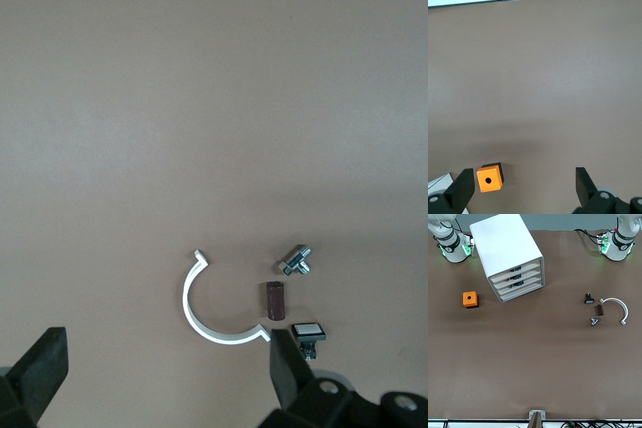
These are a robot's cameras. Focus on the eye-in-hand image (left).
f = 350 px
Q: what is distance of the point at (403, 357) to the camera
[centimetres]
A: approximately 64.1 centimetres
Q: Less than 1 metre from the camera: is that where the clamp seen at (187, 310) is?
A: yes
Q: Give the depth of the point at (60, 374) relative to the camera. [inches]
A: approximately 5.6 inches
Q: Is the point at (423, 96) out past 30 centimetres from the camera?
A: yes
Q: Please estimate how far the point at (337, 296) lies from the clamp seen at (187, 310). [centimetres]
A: approximately 26.4 centimetres
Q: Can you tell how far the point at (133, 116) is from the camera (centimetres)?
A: approximately 55.8 centimetres
